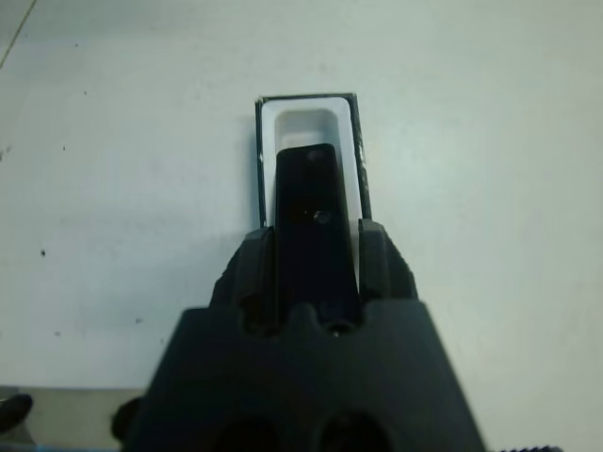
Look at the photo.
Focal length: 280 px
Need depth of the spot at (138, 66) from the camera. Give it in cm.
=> Roughly 15.7 cm
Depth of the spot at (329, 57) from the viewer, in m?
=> Roughly 0.166 m
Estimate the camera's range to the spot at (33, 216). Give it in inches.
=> Roughly 5.4 in
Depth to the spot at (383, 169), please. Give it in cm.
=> Roughly 15.5 cm
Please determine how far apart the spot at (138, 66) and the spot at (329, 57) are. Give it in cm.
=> Roughly 11.0 cm
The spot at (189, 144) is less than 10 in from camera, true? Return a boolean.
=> True
